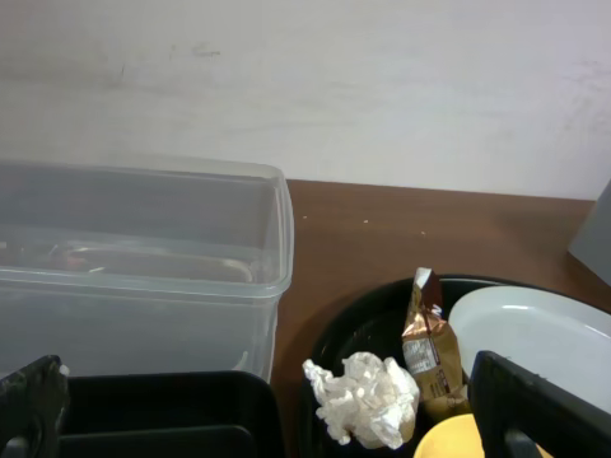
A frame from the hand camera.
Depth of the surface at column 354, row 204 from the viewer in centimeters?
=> 58.6cm
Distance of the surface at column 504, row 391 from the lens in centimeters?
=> 8.6cm
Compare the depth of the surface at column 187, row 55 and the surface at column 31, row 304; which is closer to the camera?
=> the surface at column 31, row 304
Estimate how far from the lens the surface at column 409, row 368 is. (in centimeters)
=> 31.7cm
